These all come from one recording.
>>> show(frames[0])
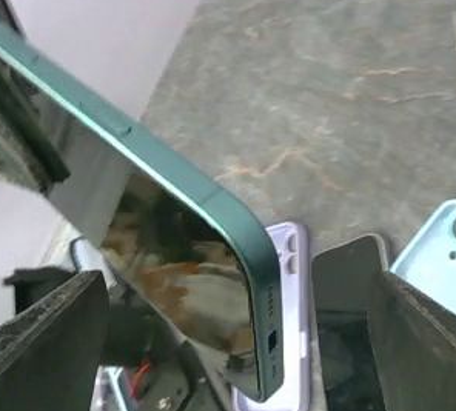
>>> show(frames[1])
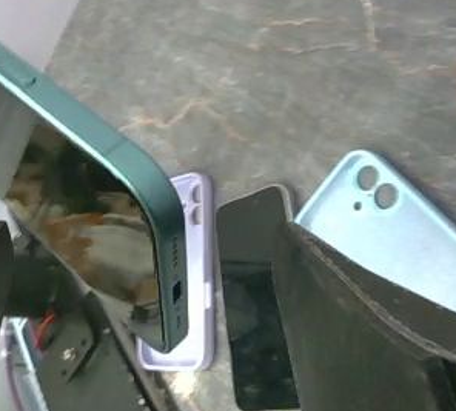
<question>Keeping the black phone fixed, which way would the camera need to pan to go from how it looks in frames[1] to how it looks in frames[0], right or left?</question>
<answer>left</answer>
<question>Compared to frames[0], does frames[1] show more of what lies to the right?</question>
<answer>yes</answer>
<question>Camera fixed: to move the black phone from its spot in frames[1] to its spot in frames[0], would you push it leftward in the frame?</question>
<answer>no</answer>
